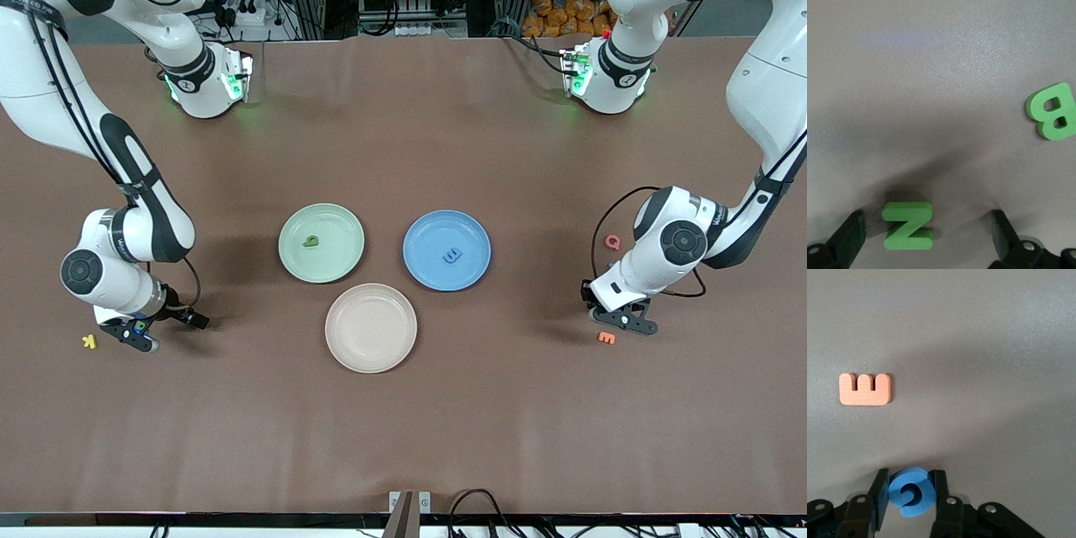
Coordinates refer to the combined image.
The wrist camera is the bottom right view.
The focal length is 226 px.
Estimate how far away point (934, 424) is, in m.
0.15
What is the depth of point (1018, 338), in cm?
14.7
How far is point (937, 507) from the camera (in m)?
0.12
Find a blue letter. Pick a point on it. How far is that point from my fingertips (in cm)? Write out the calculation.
Where the fingertips would meet: pixel (911, 489), depth ≈ 16.4 cm
Blue letter: pixel (911, 493), depth ≈ 15.0 cm
Ahead = object depth − fingertip depth = 15.0 − 16.4 = -1.4 cm
Right of the fingertips ≈ 0.0 cm
Down from the fingertips ≈ -0.3 cm
Straight-line distance = √(ahead² + right² + down²) = √((-1.4)² + 0.0² + (-0.3)²) = 1.4 cm
